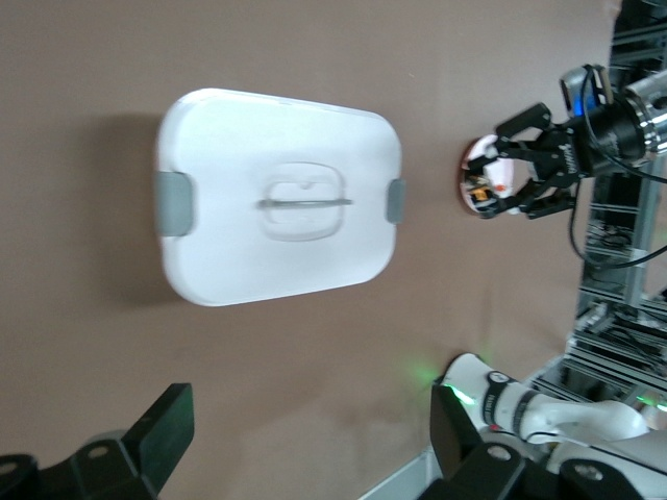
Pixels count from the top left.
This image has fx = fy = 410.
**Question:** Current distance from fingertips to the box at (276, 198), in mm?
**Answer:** 346

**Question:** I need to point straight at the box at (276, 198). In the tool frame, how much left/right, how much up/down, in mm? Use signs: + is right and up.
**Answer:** (-62, 101)

